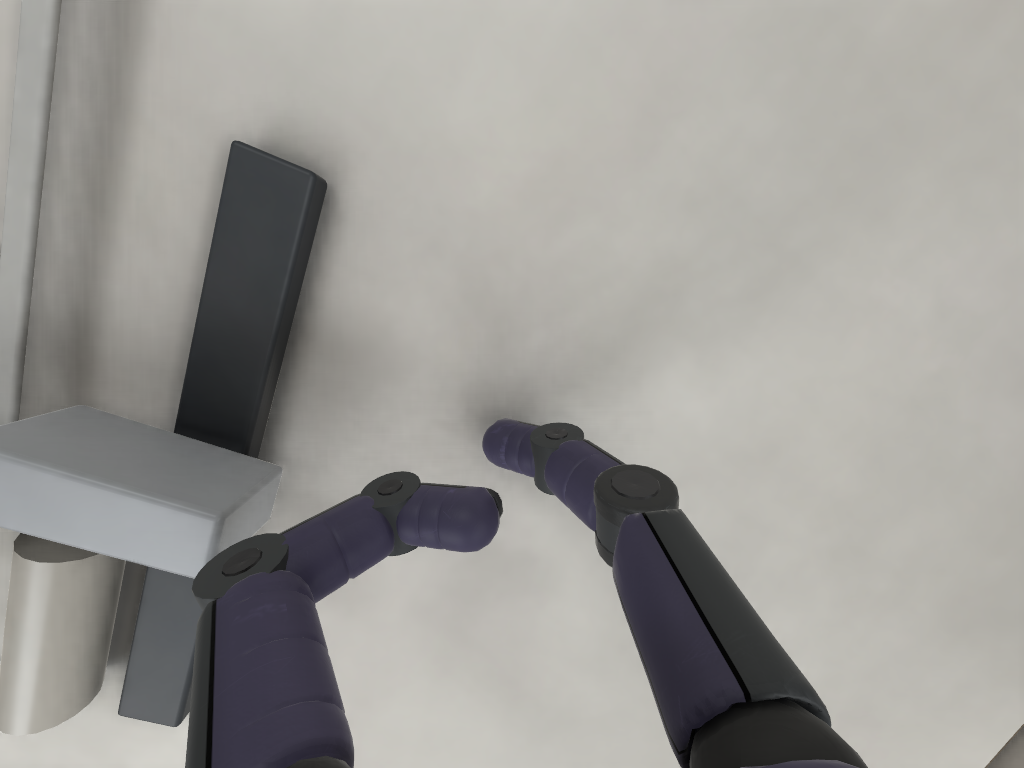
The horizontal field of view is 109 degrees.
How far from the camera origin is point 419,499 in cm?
9.5

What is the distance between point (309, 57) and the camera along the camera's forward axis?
11.5 centimetres

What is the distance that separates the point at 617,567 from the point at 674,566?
0.50 inches

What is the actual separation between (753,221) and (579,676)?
0.214 metres

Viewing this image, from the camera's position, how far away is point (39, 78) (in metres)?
0.101

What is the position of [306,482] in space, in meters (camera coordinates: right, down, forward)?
(-0.084, 0.040, 0.149)

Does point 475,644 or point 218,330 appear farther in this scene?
point 475,644

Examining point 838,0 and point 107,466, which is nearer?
point 107,466

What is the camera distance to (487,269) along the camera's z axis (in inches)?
5.22

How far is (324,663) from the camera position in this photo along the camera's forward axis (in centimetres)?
6.2

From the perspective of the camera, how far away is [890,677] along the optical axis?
0.617ft

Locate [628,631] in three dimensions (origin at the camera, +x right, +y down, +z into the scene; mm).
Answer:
(55, 118, 174)

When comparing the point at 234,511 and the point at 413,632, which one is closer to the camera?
the point at 234,511

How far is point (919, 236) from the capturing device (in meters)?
0.137

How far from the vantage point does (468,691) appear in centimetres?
17.8

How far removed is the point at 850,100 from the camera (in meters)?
0.125

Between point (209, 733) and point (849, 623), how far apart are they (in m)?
0.253

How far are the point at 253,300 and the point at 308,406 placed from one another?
42 mm

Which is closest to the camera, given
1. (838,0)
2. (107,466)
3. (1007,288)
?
(107,466)

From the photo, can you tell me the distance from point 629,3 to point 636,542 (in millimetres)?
159

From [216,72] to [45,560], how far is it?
0.170m

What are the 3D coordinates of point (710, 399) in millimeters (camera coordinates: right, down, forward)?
(80, 6, 148)

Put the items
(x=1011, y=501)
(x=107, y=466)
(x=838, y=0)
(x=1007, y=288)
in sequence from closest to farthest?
(x=107, y=466)
(x=838, y=0)
(x=1007, y=288)
(x=1011, y=501)
